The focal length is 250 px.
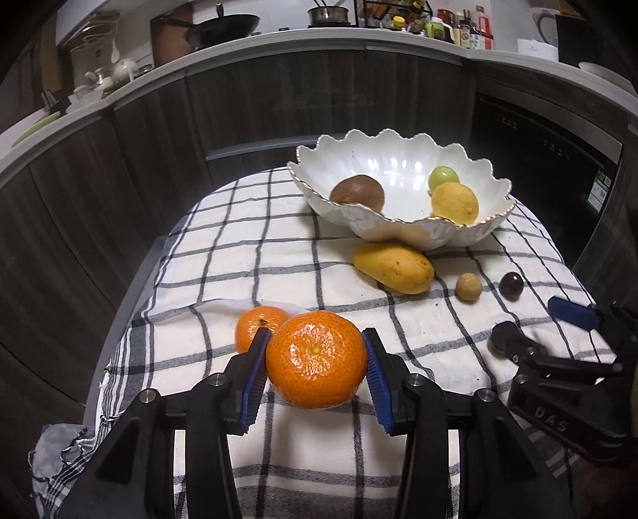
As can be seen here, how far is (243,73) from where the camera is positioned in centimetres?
57.2

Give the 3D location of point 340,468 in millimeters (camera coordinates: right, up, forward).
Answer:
(15, -125, 118)

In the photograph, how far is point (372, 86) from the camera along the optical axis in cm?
62.1

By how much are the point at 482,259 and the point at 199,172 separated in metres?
0.949

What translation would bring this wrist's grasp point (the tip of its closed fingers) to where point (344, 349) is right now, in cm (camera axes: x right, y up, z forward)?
(1.1, 0.4, -3.6)

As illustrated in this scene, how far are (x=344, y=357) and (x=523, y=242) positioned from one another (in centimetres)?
33.3

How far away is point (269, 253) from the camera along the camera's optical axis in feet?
0.874

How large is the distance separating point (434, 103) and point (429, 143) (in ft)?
1.754

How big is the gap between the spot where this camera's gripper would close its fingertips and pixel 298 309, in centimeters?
6.3

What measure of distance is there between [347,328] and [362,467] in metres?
0.102

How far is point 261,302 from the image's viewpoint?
0.219 m

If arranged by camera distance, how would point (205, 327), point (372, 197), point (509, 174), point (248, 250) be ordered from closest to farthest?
point (205, 327)
point (372, 197)
point (248, 250)
point (509, 174)

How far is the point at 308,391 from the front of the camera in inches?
3.37

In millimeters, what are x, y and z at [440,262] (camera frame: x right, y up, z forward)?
(134, 11, 243)

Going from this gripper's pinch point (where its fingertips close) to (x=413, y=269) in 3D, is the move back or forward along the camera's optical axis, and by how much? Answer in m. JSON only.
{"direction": "forward", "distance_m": 0.061}

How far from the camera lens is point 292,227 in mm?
298

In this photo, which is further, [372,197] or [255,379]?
[372,197]

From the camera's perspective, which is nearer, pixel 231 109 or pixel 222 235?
pixel 222 235

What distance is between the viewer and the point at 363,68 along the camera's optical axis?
57.6 cm

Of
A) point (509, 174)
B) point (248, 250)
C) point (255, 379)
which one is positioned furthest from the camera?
point (509, 174)

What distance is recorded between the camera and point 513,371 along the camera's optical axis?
145 millimetres

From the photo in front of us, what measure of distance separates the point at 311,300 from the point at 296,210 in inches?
6.12

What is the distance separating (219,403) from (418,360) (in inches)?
6.07

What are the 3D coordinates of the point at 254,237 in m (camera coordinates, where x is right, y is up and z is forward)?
(-0.075, 0.041, 0.289)

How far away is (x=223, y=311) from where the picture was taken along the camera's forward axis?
0.202m

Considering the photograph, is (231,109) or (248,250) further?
(231,109)

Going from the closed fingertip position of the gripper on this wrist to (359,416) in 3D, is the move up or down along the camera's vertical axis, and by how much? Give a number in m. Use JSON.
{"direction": "down", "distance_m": 0.063}
